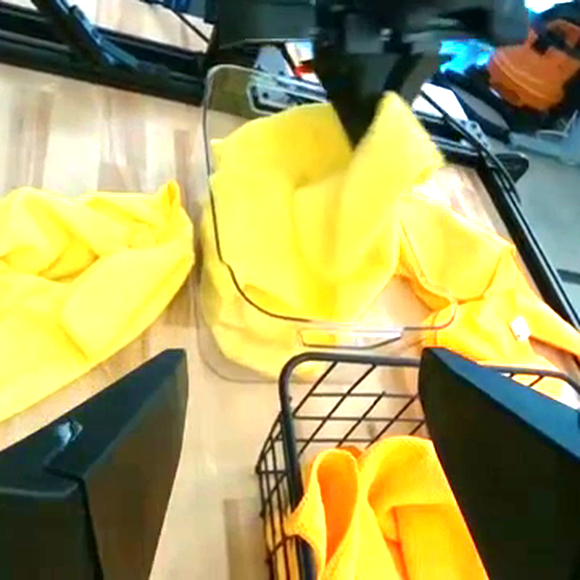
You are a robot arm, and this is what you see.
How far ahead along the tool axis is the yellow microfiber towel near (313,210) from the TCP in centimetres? 23.0 cm
